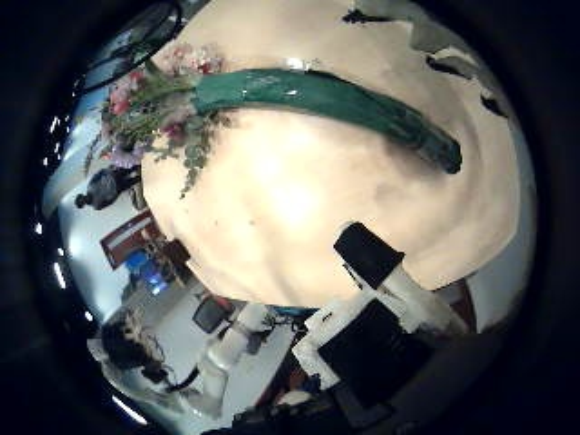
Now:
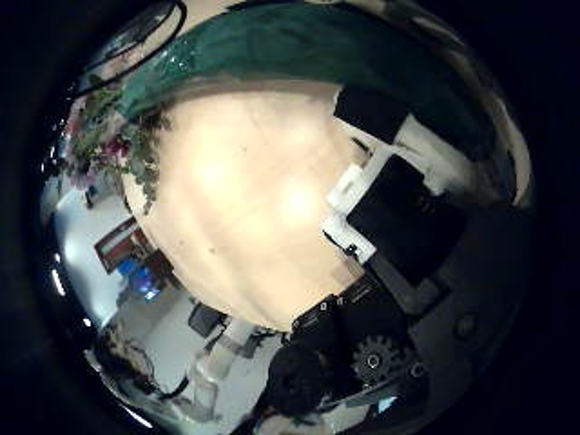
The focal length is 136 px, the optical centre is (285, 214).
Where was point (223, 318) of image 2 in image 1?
[231, 312]
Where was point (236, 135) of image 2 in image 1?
[289, 139]
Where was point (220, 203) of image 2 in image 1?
[268, 183]
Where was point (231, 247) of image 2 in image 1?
[269, 217]
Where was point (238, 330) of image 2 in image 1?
[250, 316]
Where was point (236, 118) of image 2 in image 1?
[289, 129]
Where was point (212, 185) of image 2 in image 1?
[265, 170]
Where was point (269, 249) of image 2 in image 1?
[301, 213]
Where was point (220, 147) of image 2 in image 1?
[275, 145]
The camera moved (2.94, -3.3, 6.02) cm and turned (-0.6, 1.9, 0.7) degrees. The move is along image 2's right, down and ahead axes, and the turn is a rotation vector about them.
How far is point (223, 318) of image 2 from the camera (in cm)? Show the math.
Match in image 1: (231, 312)
Lens distortion: too large to triangulate
Depth by eye: about 169.3 cm
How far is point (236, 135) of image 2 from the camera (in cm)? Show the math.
Match in image 1: (289, 139)
Lens distortion: too large to triangulate
Depth by eye: about 7.6 cm
